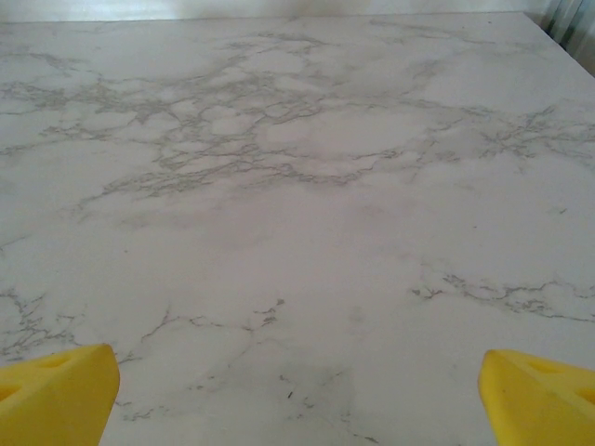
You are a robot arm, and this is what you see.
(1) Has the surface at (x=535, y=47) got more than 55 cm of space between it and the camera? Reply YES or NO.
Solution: NO.
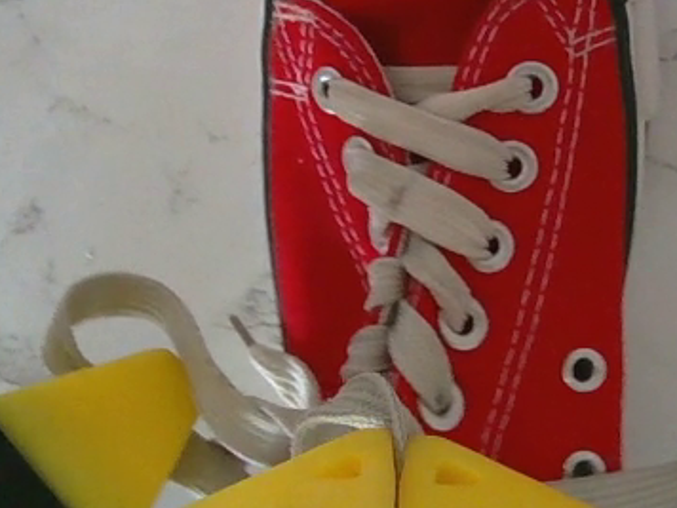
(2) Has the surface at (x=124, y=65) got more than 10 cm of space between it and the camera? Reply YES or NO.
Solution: YES.
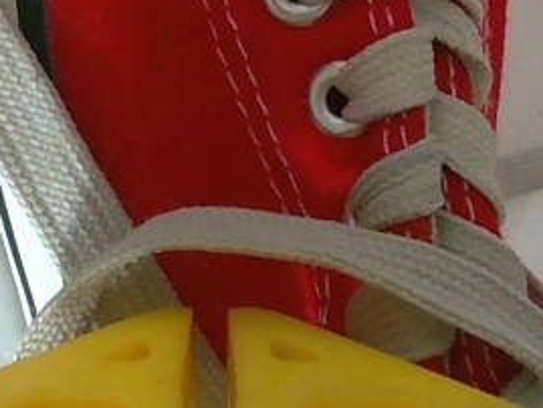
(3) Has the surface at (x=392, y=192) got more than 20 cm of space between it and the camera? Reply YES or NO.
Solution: NO.
